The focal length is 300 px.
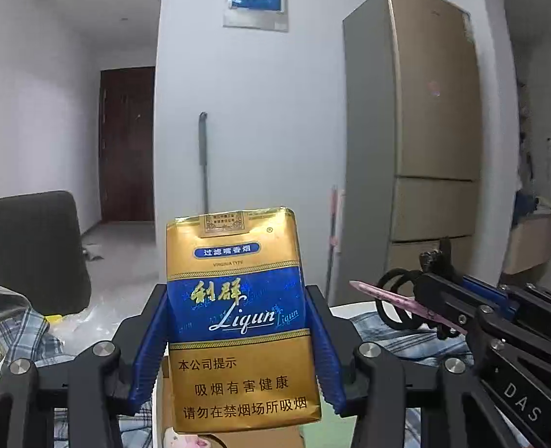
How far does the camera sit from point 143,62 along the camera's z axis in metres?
3.35

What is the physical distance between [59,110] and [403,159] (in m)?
3.04

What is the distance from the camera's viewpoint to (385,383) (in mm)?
68

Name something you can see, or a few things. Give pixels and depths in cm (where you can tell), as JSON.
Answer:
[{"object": "dark chair", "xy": [37, 251], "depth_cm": 74.3}, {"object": "plush bunny hair tie", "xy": [188, 446]}, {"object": "fridge", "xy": [423, 119], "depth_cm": 100.7}]

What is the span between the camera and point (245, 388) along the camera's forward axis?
96 millimetres

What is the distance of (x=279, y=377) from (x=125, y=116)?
4.22 meters

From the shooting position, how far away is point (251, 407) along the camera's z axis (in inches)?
3.67

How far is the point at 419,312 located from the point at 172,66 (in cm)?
142.9

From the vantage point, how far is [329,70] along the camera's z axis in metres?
1.38

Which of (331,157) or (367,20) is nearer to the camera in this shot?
(367,20)

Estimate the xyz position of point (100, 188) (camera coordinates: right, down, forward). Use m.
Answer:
(-2.420, -0.486, 3.646)

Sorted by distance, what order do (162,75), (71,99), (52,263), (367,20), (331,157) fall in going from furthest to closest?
1. (71,99)
2. (331,157)
3. (162,75)
4. (367,20)
5. (52,263)

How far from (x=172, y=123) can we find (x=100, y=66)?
3226 mm

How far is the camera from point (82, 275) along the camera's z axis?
3.137ft

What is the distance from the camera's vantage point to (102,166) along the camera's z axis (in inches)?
140.83

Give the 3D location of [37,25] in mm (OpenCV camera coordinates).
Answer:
(-1955, -1702, 1503)

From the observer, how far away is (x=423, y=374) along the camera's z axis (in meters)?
0.07

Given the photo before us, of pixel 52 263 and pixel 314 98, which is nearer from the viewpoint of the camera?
pixel 52 263
